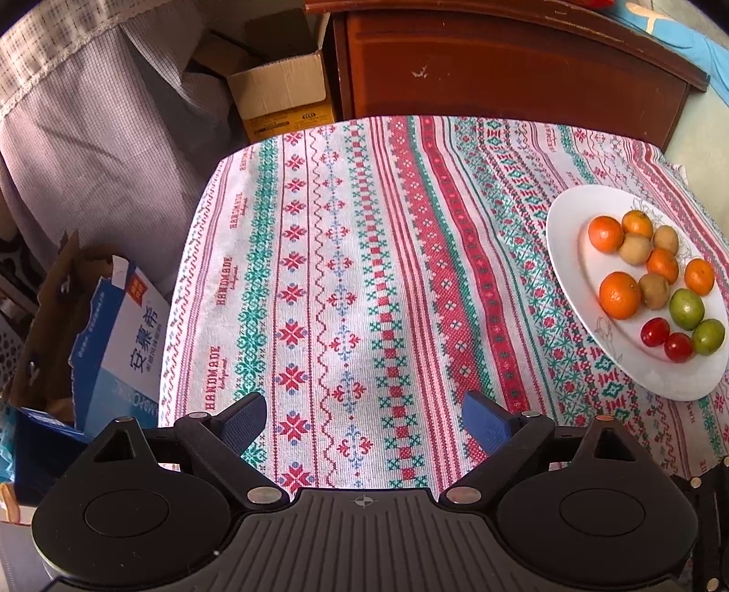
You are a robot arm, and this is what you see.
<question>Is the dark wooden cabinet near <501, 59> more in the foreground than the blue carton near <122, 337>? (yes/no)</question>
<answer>Yes</answer>
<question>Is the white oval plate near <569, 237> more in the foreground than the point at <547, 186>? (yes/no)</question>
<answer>Yes</answer>
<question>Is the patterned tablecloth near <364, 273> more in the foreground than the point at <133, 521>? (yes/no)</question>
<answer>No</answer>
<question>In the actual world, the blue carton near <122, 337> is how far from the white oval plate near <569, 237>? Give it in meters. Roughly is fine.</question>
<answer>Straight line: 0.48 m.</answer>
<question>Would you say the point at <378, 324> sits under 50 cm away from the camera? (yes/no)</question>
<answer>Yes</answer>
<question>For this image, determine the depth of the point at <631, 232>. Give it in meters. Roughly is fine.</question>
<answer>Around 0.21 m.</answer>
